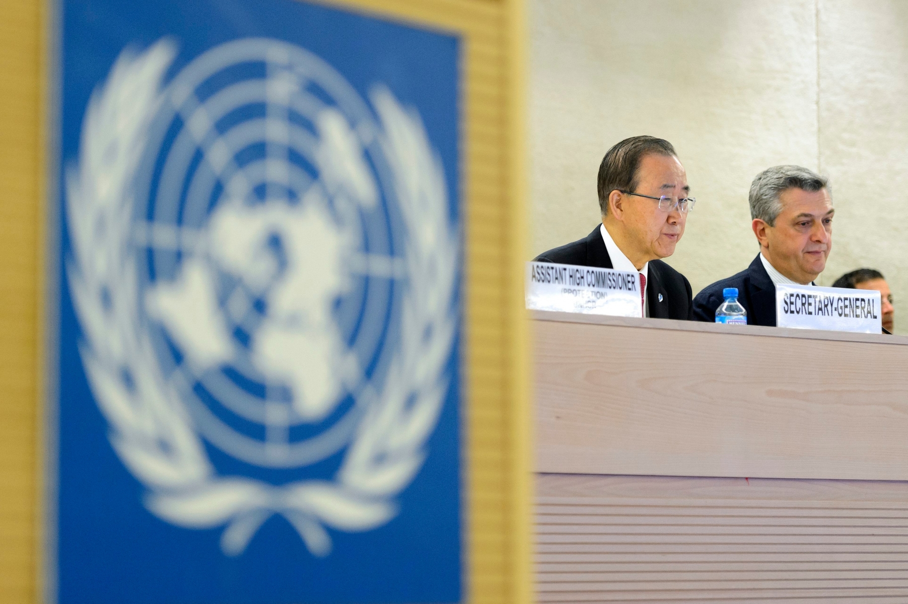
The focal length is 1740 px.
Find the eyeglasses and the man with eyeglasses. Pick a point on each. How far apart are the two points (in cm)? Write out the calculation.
Eyeglasses: pixel (668, 201), depth ~ 333.8 cm
Man with eyeglasses: pixel (638, 223), depth ~ 333.1 cm
Difference across the image ~ 7.2 cm
Depth difference = 333.8 - 333.1 = 0.7 cm
Distance = sqrt(difference across the image**2 + depth difference**2) = sqrt(7.2**2 + 0.7**2) = 7.2 cm
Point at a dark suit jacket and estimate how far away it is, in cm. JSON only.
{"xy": [654, 279], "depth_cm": 333.1}
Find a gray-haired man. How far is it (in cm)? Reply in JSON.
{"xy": [779, 240], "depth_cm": 346.2}
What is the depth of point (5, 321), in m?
1.727
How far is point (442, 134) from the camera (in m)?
1.851
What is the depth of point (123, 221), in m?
1.751
